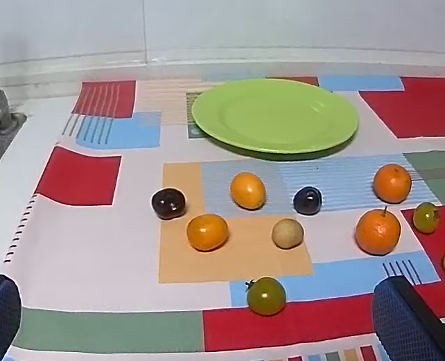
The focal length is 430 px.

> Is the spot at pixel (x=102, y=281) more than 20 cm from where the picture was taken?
yep
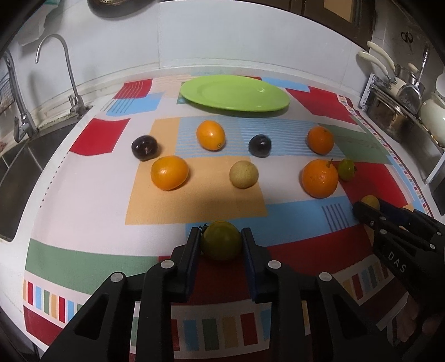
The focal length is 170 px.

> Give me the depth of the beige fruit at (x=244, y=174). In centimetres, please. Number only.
15.3
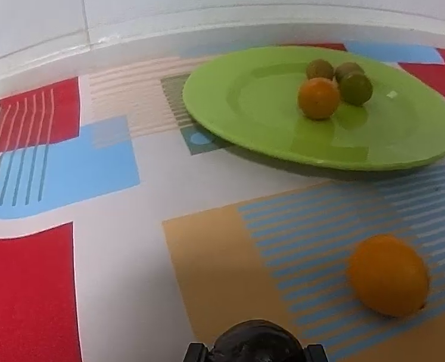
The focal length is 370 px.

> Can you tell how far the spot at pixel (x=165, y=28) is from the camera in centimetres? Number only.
36.3
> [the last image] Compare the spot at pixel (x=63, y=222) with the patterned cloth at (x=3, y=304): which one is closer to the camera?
patterned cloth at (x=3, y=304)
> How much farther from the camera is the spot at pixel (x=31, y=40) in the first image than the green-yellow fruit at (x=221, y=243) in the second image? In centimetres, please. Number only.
51.3
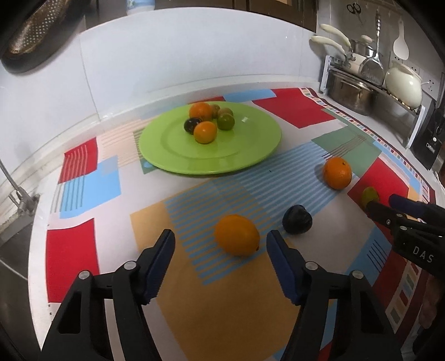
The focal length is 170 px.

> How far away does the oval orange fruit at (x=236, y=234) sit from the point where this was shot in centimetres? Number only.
12.4
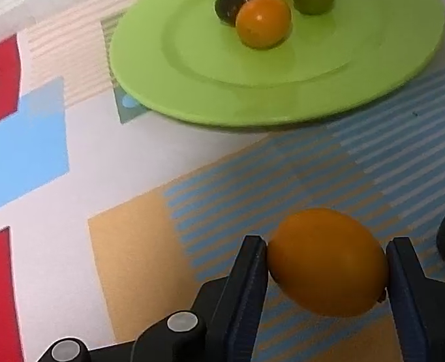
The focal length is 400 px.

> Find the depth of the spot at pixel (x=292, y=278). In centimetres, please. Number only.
10.9
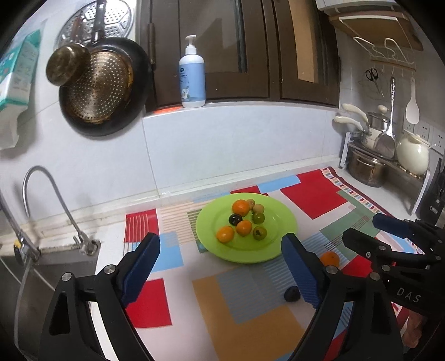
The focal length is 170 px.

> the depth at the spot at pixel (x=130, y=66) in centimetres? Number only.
22.8
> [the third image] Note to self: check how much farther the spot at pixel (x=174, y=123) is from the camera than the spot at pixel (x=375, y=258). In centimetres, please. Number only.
14.5
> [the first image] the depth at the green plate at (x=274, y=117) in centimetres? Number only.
57.7
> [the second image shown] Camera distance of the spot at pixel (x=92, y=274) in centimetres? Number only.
10.0
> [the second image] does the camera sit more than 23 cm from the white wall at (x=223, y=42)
yep
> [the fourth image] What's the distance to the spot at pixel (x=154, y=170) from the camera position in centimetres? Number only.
21.8
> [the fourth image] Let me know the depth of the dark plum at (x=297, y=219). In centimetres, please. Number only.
13.6
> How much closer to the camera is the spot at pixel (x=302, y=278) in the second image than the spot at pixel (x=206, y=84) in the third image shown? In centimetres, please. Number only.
23.1
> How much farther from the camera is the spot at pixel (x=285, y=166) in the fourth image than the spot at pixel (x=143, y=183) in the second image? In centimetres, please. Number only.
5.2
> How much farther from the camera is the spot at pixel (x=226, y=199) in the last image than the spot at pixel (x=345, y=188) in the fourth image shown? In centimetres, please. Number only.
25.8
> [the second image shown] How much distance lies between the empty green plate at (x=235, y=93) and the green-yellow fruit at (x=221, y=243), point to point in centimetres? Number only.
31.8
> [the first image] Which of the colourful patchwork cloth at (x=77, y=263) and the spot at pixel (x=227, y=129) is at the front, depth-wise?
colourful patchwork cloth at (x=77, y=263)
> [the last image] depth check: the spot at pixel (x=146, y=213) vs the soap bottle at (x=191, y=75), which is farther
spot at pixel (x=146, y=213)
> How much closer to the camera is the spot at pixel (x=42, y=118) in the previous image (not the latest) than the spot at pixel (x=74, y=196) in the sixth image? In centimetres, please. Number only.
8.8
